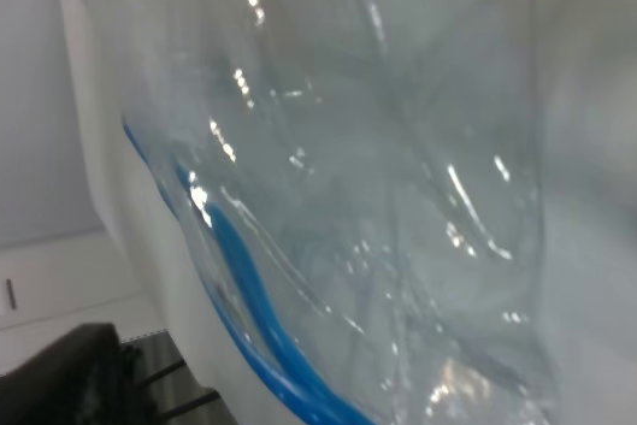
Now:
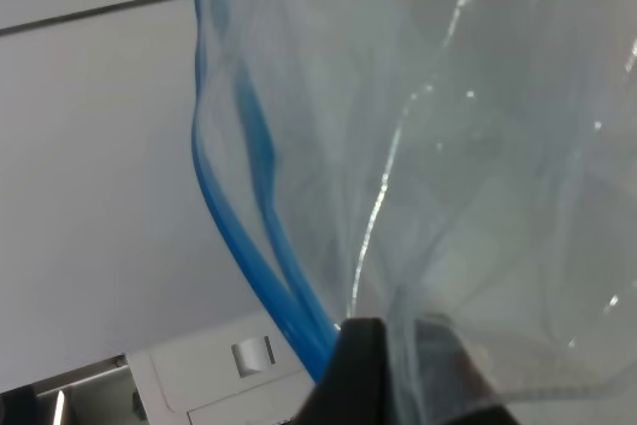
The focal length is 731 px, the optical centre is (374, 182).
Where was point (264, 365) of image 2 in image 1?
[3, 309]
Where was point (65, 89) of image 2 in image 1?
out of view
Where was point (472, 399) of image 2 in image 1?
on the gripper
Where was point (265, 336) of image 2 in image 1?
[7, 281]
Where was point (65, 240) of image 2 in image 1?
out of view
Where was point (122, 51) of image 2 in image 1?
out of view
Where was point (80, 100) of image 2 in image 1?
out of view
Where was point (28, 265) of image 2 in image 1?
out of view
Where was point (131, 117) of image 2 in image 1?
out of view
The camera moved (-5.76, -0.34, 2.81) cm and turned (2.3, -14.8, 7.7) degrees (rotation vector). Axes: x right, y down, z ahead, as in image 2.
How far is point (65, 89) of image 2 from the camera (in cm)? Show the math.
Match in image 1: out of view, so can't triangulate
Depth by eye ≈ 72.9 cm
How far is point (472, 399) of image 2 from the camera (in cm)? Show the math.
Match in image 1: it moves with the camera, so can't triangulate
Depth by eye ≈ 9.1 cm
